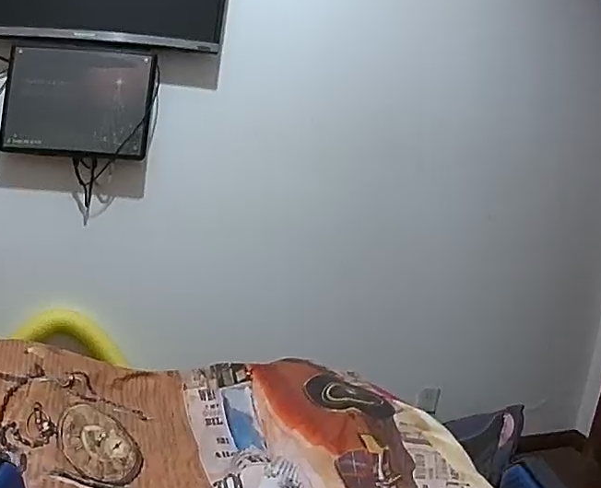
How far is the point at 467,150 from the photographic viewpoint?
1.837 m

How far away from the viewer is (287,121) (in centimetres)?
162.5

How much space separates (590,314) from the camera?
2.139 metres

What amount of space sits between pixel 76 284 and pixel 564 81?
6.094ft

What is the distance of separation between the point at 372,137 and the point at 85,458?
1320 mm

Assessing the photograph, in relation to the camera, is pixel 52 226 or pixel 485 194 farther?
pixel 485 194

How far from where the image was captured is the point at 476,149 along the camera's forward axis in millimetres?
1847

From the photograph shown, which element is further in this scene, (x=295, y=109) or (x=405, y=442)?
(x=295, y=109)

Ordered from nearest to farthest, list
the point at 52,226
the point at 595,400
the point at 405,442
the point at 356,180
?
the point at 405,442, the point at 52,226, the point at 356,180, the point at 595,400

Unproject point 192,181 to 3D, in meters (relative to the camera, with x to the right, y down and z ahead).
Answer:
(-0.300, -0.176, 1.557)

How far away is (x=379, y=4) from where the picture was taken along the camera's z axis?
1.676 meters

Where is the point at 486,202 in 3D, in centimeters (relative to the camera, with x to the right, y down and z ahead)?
(64.2, -15.3, 188.6)

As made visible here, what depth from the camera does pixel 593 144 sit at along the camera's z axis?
2035 mm

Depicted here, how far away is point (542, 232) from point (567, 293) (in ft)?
0.966

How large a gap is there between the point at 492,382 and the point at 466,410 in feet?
0.477

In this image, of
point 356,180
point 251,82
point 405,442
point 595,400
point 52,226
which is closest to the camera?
point 405,442

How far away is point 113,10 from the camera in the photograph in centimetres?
135.9

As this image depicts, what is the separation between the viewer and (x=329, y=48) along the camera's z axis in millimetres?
1642

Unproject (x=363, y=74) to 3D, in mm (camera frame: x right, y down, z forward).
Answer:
(197, -525, 1686)

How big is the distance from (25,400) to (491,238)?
1.639 meters

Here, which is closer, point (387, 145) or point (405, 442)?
point (405, 442)

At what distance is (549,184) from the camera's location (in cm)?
197.6

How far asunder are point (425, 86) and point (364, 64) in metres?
0.222
